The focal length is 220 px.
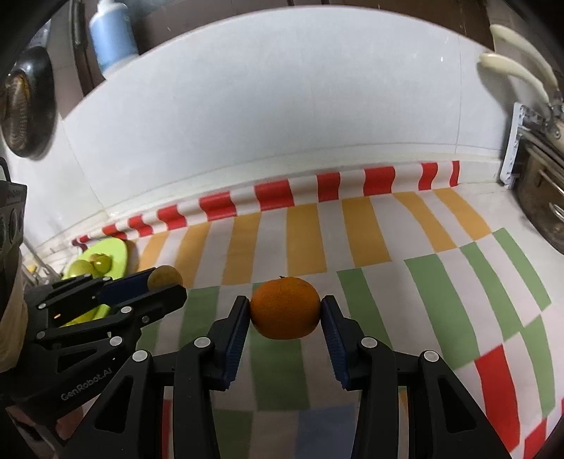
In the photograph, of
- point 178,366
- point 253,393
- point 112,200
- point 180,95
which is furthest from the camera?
point 112,200

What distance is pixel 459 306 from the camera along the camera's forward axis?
138 mm

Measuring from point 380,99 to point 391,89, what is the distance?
0.070 ft

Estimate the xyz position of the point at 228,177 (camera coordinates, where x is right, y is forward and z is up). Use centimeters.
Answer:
(-7.3, 26.6, 8.4)

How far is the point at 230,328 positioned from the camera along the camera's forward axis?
0.087 metres

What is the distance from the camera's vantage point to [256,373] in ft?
0.456

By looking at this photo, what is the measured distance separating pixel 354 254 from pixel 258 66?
0.223 meters

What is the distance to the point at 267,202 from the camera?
26.9cm

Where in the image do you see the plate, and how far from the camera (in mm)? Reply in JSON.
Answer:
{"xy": [116, 254], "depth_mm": 253}

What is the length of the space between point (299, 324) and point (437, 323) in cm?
12.2

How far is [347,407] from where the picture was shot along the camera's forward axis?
110 millimetres

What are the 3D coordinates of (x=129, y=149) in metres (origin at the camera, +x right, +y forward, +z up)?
(-0.213, 0.222, 0.128)

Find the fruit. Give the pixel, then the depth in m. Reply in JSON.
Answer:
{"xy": [165, 277], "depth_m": 0.140}

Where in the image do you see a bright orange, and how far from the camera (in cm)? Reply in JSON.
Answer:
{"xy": [284, 308], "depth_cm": 10.6}

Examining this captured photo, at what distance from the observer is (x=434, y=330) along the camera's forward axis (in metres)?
0.132

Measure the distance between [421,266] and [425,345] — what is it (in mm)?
78

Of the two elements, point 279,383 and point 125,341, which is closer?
point 125,341

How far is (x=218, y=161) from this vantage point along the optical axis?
25.3cm

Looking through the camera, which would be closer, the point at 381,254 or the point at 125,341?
the point at 125,341

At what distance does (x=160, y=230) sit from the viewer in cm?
29.4
